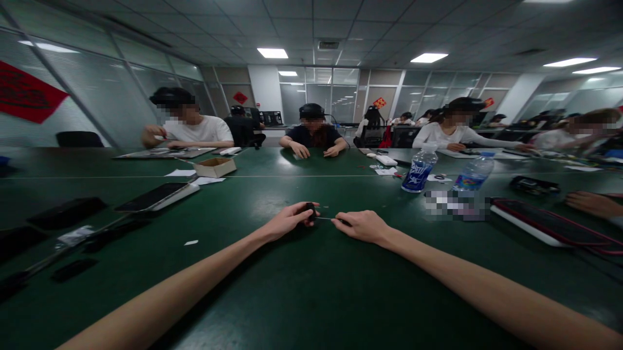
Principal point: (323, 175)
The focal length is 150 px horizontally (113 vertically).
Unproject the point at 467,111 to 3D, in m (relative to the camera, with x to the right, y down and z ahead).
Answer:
(1.143, -0.675, 1.199)

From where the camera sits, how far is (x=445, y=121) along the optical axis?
4.164 ft

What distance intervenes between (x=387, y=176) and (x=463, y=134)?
1257 millimetres

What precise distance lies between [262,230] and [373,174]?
565 mm

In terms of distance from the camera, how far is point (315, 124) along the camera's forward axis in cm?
112.9

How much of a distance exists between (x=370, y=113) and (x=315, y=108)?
5.796 feet

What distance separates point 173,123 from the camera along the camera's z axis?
1.278 m

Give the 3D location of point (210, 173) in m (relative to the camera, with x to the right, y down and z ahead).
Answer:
(-0.467, -0.011, 0.627)

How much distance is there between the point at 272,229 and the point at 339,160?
722 mm

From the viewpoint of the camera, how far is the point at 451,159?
3.371ft

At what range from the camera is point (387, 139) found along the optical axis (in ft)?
7.834

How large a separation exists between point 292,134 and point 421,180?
1.002 m

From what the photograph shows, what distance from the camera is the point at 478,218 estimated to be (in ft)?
1.765

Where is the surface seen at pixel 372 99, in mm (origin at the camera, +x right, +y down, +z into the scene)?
(1851, -3861, 5718)

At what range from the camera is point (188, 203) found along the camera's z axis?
0.492 meters

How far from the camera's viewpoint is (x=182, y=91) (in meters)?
0.944

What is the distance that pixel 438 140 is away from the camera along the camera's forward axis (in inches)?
53.76

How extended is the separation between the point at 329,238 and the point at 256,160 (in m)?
0.762
